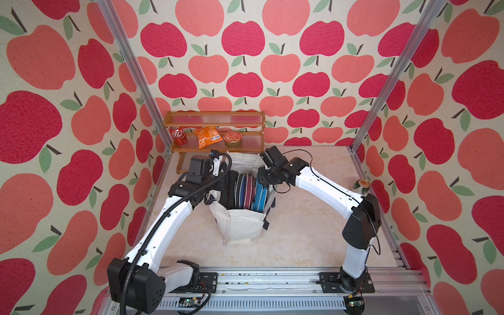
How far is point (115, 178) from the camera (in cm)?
76.6
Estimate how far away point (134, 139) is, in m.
0.896
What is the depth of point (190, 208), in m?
0.528
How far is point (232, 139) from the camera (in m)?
1.004
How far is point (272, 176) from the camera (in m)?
0.697
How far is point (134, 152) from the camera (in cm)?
90.2
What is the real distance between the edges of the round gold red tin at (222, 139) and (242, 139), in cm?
10.0
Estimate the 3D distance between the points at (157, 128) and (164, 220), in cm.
81.4
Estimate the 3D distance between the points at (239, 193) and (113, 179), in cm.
50.1
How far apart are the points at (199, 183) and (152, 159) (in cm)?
60.9
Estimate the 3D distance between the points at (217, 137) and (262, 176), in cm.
39.4
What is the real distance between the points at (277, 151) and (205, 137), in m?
0.489
